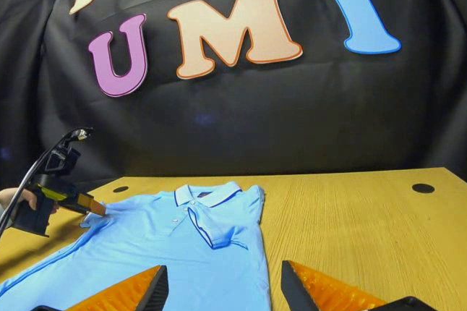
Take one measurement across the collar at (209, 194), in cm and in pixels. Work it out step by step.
Physical span ~ 14.6 cm
Opposite edges: (175, 197), (235, 193)
Apparent span = sqrt((235 - 175)**2 + (197 - 193)**2) = 60 px
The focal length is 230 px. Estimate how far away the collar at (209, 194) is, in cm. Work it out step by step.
Distance from the camera = focal length * physical span / apparent span = 230 * 14.6 / 60 = 56.0 cm
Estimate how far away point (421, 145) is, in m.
0.47
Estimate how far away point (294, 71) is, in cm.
53.0
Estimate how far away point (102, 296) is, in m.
0.09
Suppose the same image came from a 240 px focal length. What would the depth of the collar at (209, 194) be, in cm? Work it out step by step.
Distance from the camera = focal length * physical span / apparent span = 240 * 14.6 / 60 = 58.4 cm
